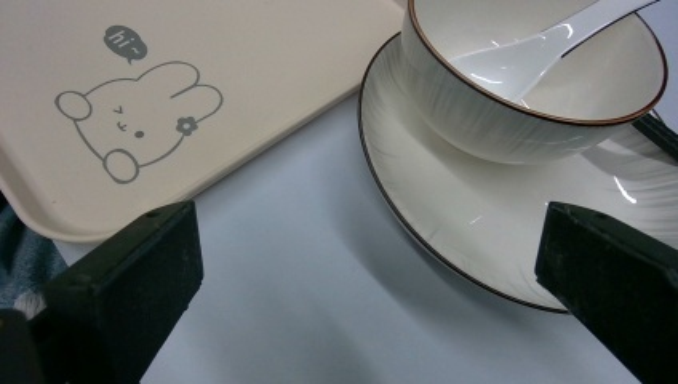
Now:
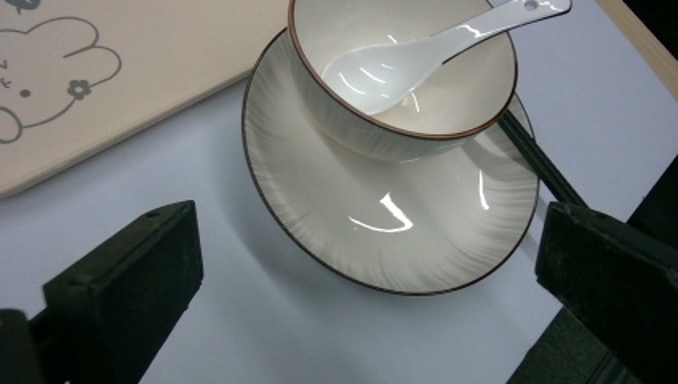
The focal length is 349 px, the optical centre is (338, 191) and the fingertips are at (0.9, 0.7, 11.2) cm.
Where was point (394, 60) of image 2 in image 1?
[502, 61]
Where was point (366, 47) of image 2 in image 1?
[471, 53]
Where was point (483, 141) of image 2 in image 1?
[608, 145]
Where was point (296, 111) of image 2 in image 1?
[399, 126]
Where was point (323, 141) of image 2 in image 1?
[436, 156]
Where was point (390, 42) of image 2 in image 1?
[495, 46]
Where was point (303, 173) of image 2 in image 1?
[419, 189]
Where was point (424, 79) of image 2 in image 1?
[541, 76]
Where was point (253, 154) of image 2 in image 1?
[375, 167]
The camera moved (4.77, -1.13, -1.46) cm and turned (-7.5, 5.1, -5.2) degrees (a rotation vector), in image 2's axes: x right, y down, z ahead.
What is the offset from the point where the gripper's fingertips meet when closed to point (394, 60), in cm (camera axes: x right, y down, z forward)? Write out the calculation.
In image 1: (502, 61)
Lens distortion: small
Without the rotation = (502, 61) rotated by (7.5, -5.1, 5.2) degrees = (487, 27)
Shift in x = 487 - 394 = 93 px
Pixels from centre = 487 - 338 = 149 px
Depth = (focal length × move right - pixels from centre × move ahead) / shift = (349 × 4.77 - 149 × (-1.46)) / 93 = (1664.73 - (-217.54)) / 93 = 1882.27 / 93 = 20.2 cm
Right of the camera = (x - centre x) × depth / focal length = (394 - 338) × 20.2 / 349 = 3.2 cm
Down from the camera = (y - centre y) × depth / focal length = (60 - 191) × 20.2 / 349 = -7.6 cm
From the fingertips = (right, down, depth) - fingertips = (3.2, -7.6, 20.2) - (0.9, 0.7, 11.2) = (2.3, -8.3, 9.0) cm
Between the fingers? no
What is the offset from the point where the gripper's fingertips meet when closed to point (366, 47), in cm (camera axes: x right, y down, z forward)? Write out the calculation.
In image 1: (471, 53)
Lens distortion: small
Without the rotation = (471, 53) rotated by (7.5, -5.1, 5.2) degrees = (458, 14)
Shift in x = 458 - 366 = 92 px
Pixels from centre = 458 - 338 = 120 px
Depth = (focal length × move right - pixels from centre × move ahead) / shift = (349 × 4.77 - 120 × (-1.46)) / 92 = (1664.73 - (-175.2)) / 92 = 1839.93 / 92 = 20.0 cm
Right of the camera = (x - centre x) × depth / focal length = (366 - 338) × 20.0 / 349 = 1.6 cm
Down from the camera = (y - centre y) × depth / focal length = (47 - 191) × 20.0 / 349 = -8.3 cm
From the fingertips = (right, down, depth) - fingertips = (1.6, -8.3, 20.0) - (0.9, 0.7, 11.2) = (0.7, -9.0, 8.8) cm
Between the fingers? no
